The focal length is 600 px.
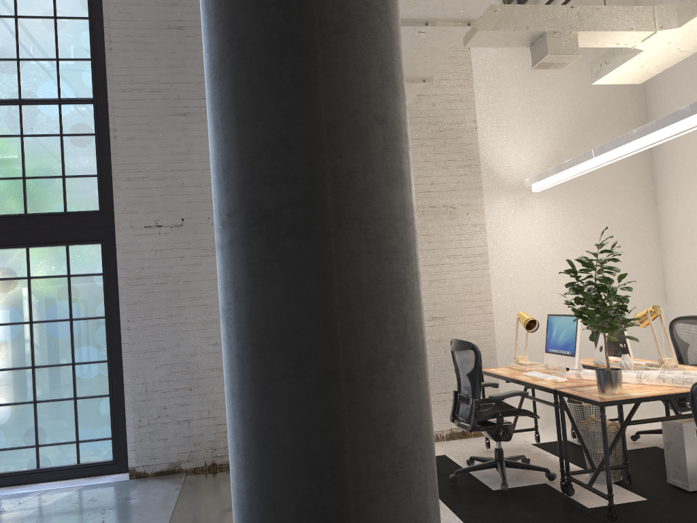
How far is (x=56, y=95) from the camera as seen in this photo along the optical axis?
231 inches

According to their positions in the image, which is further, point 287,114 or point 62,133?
point 62,133

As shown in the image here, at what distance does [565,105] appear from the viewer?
6439 millimetres

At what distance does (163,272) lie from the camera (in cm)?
563

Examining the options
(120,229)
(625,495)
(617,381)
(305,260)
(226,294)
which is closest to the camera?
(305,260)

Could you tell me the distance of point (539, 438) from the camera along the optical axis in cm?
556

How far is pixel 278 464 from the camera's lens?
4.38ft

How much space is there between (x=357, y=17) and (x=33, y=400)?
5.52 meters

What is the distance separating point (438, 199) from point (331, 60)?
4.87 meters

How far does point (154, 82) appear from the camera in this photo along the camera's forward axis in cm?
573

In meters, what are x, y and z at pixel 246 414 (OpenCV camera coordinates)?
(-0.23, 0.33, 1.39)

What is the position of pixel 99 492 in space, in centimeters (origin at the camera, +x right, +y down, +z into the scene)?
(-211, 188, 512)

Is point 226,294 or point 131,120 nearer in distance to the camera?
point 226,294

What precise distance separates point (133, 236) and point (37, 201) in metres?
1.05

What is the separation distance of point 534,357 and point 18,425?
16.6 ft

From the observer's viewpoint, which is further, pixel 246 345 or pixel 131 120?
pixel 131 120

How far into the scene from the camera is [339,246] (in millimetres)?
1341

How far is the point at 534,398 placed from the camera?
503 cm

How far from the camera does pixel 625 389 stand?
398 cm

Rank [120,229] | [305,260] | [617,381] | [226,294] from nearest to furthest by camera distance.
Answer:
1. [305,260]
2. [226,294]
3. [617,381]
4. [120,229]

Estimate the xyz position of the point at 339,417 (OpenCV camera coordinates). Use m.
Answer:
(-0.02, 0.32, 1.32)

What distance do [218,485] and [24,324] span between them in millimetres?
2437

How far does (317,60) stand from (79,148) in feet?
17.2
